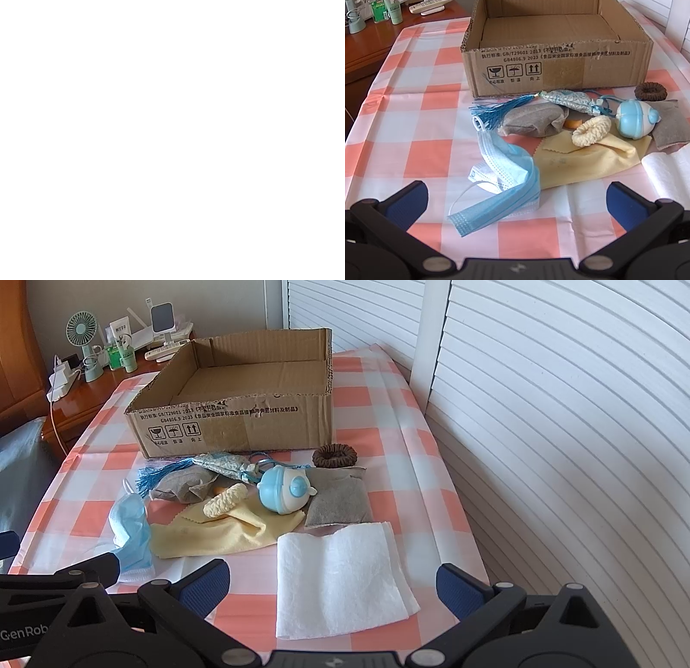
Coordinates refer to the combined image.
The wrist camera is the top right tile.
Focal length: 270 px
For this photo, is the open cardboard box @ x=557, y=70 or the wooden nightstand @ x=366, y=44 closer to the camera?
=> the open cardboard box
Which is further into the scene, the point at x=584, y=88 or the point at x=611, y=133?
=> the point at x=584, y=88
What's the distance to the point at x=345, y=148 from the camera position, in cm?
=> roughly 33.3 cm
